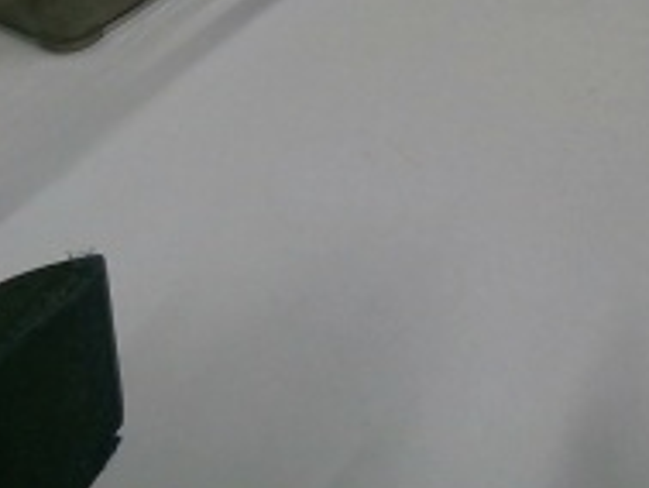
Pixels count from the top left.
Input: Quick one: point (393, 311) nearer the lens than point (125, 125)?
Output: yes
Input: Let me know the depth of point (211, 256). Use a full sentence.
Output: Judging by eye, point (211, 256) is 17.5 centimeters from the camera.
Input: From the camera, how far is point (393, 221)? Use a full sentence.
Output: From the viewpoint of this photo, point (393, 221) is 18.1 centimeters away.
Input: Checking: how far is point (365, 431) from my camera right now? Use a full sentence.
Output: The distance between the lens and point (365, 431) is 14.6 centimeters.
Input: Checking: how far is point (427, 386) from my camera right now? Use a full sentence.
Output: The z-distance from the camera to point (427, 386) is 15.2 centimeters.
